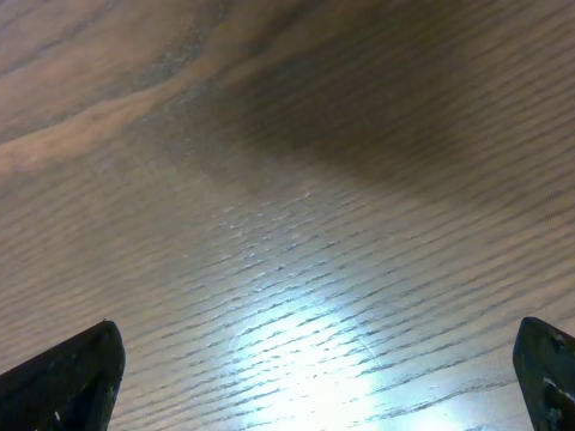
Q1. What is the distance between the camera and the spot at pixel <434, 246>?
A1. 0.160 m

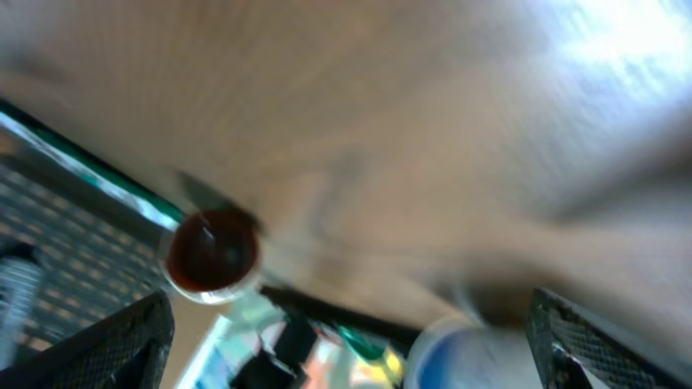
Q2. What is the distance between the camera and the spot at pixel <548, 122>?
A2. 0.067 m

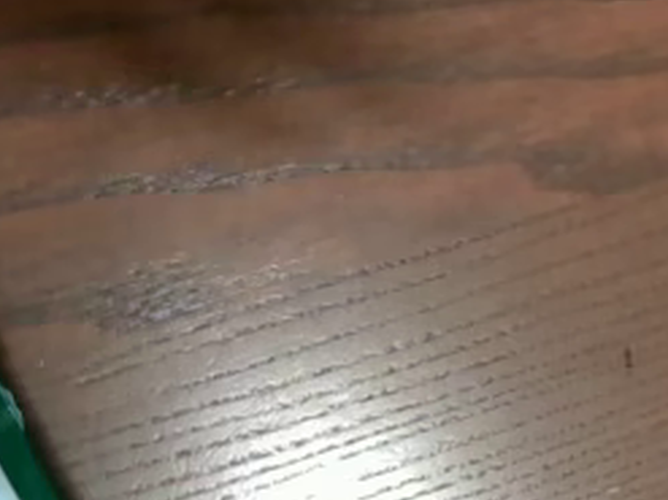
Q3. What is the distance between the camera and the spot at pixel <33, 236>?
A3. 0.152 m

